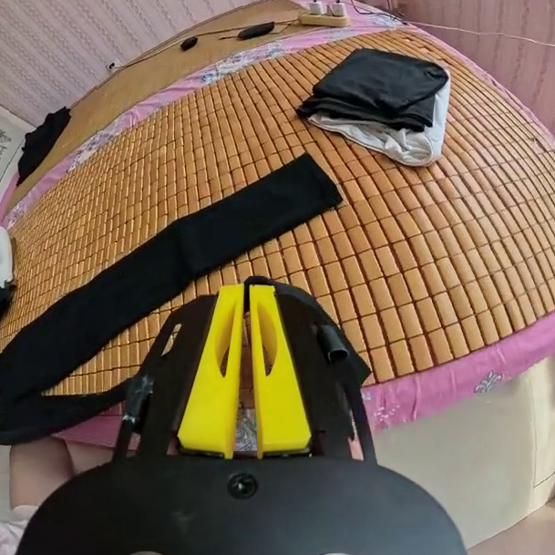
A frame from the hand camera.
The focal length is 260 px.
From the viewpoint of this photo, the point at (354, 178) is 0.361 metres away.
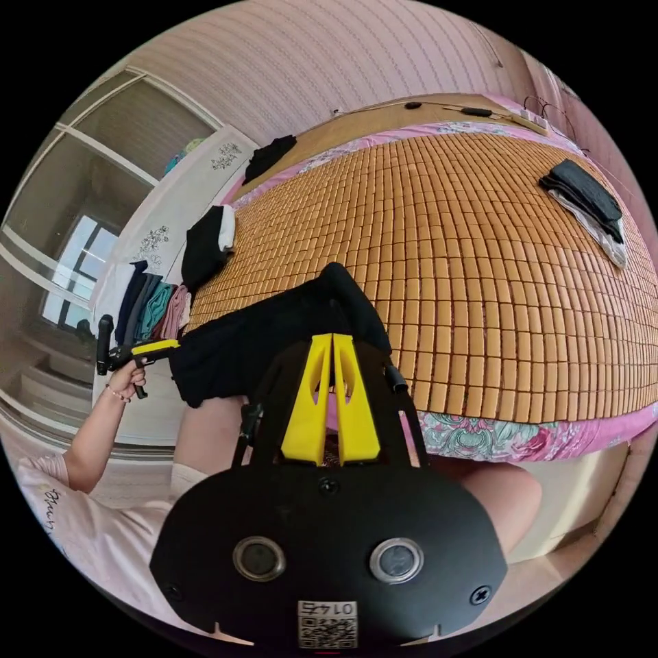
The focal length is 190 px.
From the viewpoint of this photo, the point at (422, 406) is 0.222 metres away.
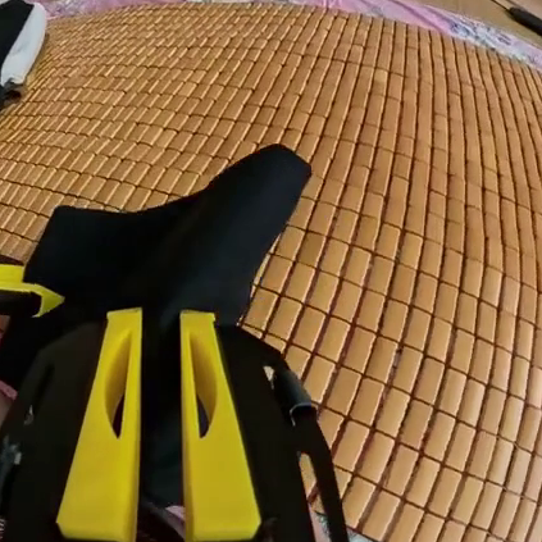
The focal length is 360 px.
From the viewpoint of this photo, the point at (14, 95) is 0.527 metres away.
